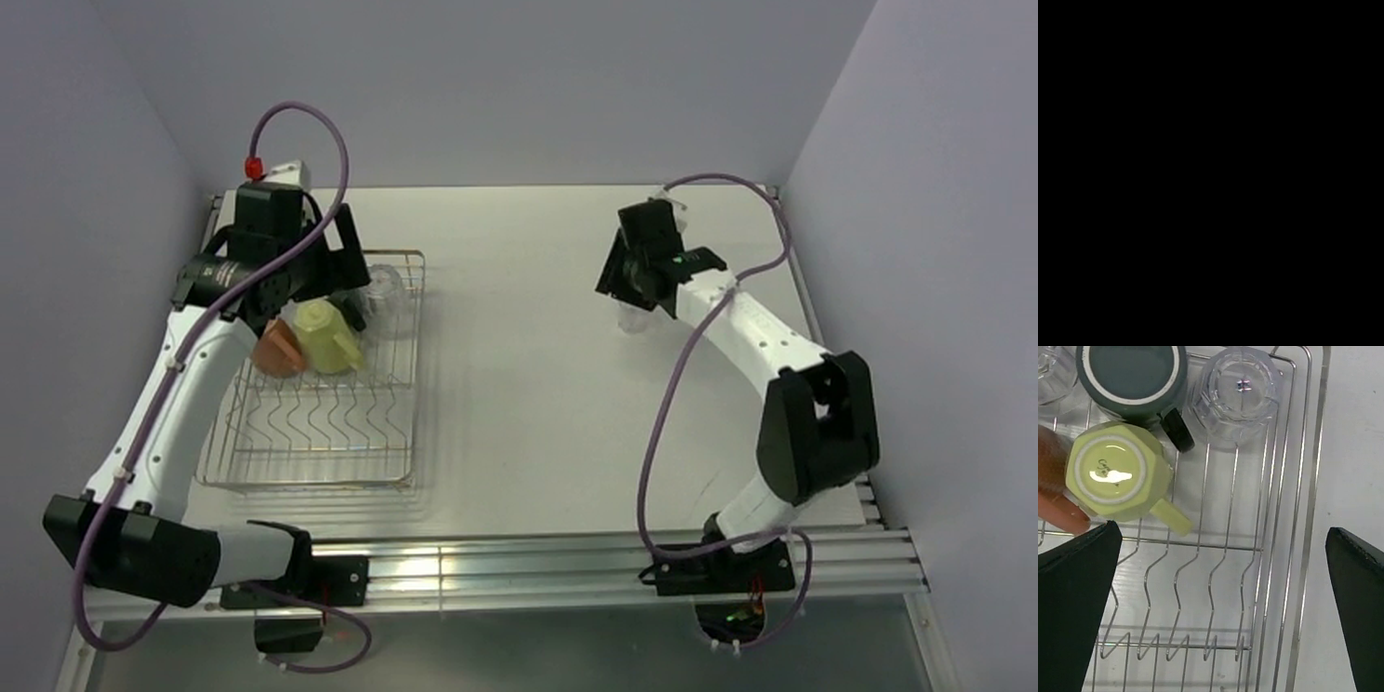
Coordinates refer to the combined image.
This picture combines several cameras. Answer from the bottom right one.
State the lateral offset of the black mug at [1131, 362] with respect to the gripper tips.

0.075 m to the left

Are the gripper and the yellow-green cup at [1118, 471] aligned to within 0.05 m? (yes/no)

No

